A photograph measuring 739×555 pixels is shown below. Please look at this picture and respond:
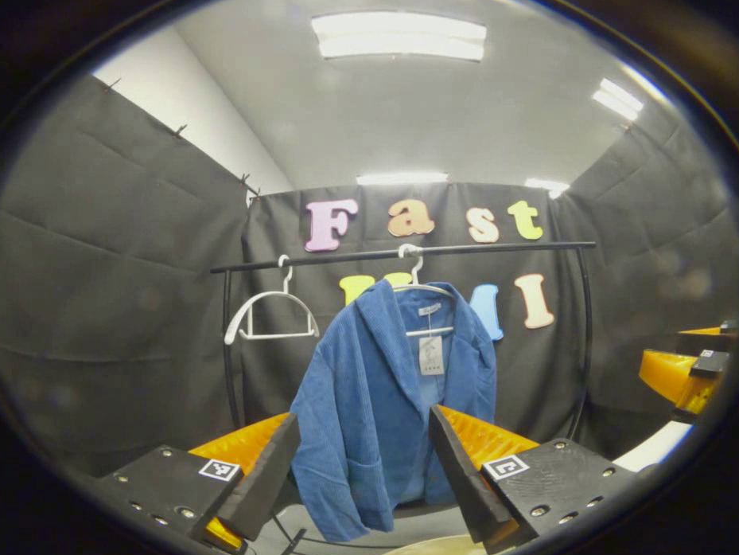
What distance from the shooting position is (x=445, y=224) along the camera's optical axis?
1231mm

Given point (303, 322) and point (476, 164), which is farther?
point (476, 164)

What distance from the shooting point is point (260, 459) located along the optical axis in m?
0.081

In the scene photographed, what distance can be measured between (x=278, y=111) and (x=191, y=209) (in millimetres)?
1897

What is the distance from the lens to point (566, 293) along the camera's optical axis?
3.125 feet

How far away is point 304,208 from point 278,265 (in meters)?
0.963

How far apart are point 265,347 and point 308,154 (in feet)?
8.528

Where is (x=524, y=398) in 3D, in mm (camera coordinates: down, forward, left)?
(590, 833, -680)

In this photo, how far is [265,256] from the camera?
1.267 meters

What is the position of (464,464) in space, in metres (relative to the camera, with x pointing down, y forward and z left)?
(0.091, 0.075, -0.042)

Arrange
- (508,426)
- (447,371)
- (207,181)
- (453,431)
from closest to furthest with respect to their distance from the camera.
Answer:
(453,431)
(447,371)
(508,426)
(207,181)

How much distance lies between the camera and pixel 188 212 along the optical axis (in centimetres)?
90.6

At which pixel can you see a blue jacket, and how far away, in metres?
[387, 407], 0.395 metres

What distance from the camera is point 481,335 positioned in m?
0.525

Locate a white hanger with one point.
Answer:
(415,284)

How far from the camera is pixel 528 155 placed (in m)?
2.085

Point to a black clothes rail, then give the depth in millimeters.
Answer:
(419,252), 534 millimeters

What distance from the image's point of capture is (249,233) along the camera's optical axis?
1.315m

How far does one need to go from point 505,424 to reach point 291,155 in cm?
341.0

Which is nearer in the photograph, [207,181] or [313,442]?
[313,442]
